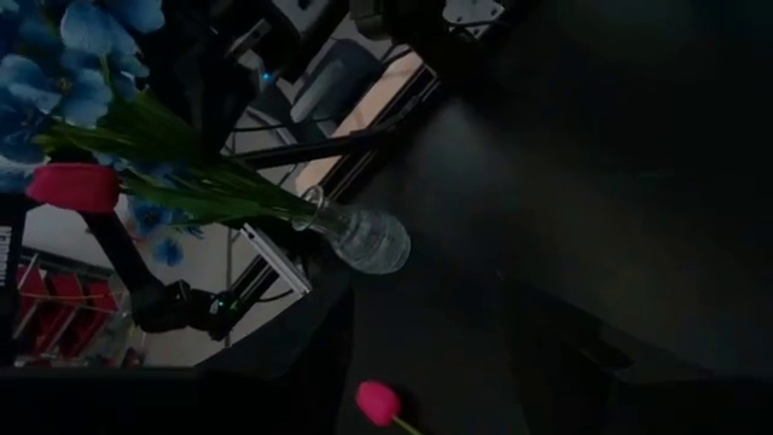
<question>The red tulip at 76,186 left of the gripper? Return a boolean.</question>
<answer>True</answer>
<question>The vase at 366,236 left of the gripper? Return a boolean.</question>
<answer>True</answer>
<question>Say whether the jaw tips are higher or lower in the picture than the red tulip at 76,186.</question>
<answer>The jaw tips are lower in the picture.</answer>
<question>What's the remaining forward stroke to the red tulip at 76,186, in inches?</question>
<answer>Close to 5.6 inches.</answer>
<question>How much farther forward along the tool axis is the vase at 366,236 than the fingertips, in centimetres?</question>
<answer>Roughly 28.5 centimetres.</answer>
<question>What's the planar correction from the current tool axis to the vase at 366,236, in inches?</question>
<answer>Go 1.4 inches left and 4.2 inches down.</answer>
